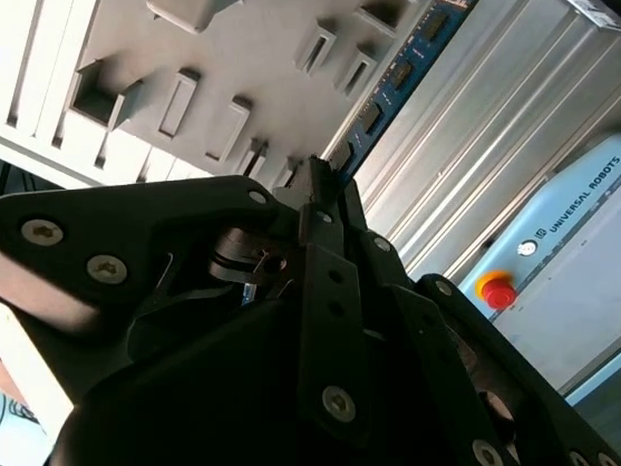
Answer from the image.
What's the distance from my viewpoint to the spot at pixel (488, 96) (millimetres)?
Around 370 millimetres.

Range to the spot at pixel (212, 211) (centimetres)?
Around 10.2 centimetres.

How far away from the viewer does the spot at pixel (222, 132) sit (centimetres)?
Around 36.6 centimetres.

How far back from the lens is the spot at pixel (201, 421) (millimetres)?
Around 61 millimetres.

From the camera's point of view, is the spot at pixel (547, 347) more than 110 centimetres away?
No.

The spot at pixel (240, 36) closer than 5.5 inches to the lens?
No.

